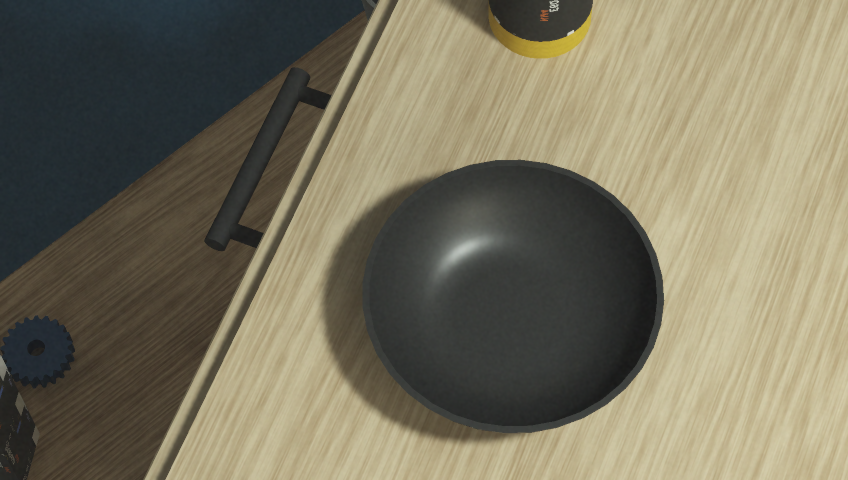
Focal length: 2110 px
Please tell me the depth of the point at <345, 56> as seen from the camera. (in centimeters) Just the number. 141
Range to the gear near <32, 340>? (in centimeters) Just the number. 131
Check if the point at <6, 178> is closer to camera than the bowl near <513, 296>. No.
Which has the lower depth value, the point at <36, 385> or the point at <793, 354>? point at <793, 354>
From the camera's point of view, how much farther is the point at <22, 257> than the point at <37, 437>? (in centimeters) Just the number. 82
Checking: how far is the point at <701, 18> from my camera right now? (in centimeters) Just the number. 99
